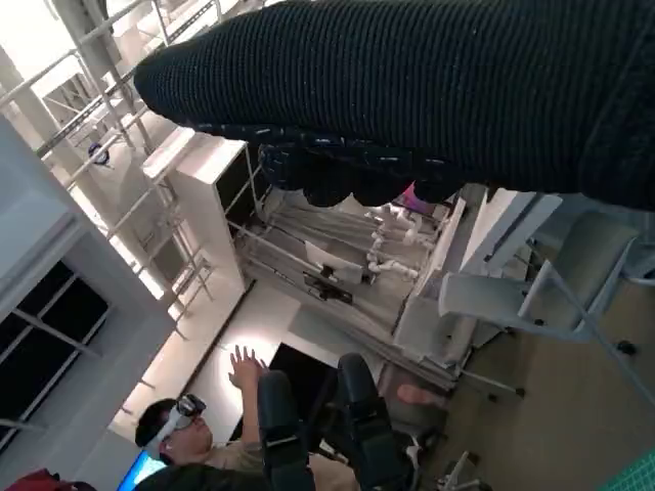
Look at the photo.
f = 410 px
<question>what is distance of the spot at (409, 92) to the camera</question>
<answer>0.067 metres</answer>
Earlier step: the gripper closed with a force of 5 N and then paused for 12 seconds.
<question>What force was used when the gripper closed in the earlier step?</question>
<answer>The gripper closed with a force of 5 N.</answer>
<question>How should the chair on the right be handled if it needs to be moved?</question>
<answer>Grip its frame and move it slowly.</answer>
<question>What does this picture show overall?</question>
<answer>A tilted view of an indoor workspace with a person wearing a headset and raising a hand, metal railings, white pipes, a chair, and a large black ribbed object across the top.</answer>
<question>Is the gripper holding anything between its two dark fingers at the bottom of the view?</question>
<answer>No, the gripper does not appear to be holding anything.</answer>
